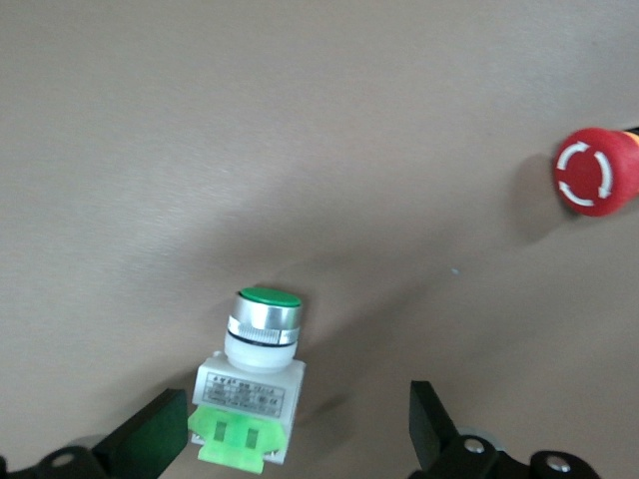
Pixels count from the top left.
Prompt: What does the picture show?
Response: A green-topped push button and a red mushroom-shaped button lie on a plain greyish-beige surface, with black gripper fingers at the bottom edge.

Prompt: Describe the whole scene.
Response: A plain greyish-beige surface holds a push button with a green top, a metal ring and a white body with a bright green part at its base. A red button with white curved arrows is partly cut off at the right edge. Two black gripper fingers reach in from the bottom, and soft shadows fall across the surface.

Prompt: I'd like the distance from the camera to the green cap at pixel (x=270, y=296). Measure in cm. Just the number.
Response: 15.4

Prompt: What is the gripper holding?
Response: Nothing, it looks empty.

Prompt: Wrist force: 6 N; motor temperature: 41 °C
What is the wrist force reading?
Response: 6 N

